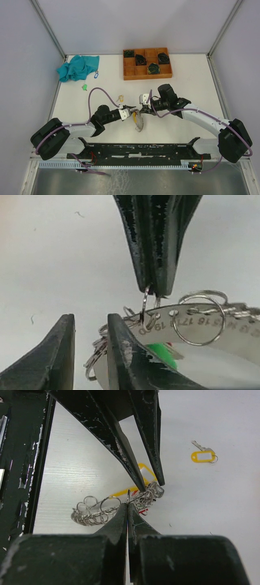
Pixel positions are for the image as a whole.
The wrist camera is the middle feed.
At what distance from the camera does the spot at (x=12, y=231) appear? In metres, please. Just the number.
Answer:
0.41
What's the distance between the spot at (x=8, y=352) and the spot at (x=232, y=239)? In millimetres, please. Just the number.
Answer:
227
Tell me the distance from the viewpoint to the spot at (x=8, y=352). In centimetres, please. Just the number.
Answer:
32
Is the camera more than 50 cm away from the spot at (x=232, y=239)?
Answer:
No
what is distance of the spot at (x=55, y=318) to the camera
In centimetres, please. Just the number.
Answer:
32
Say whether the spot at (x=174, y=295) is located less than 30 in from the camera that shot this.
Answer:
Yes
